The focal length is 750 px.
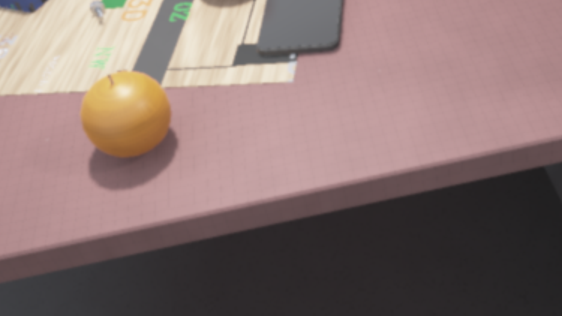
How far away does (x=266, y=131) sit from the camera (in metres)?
0.60

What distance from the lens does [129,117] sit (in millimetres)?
566

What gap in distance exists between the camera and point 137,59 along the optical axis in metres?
0.70

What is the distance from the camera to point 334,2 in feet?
2.27
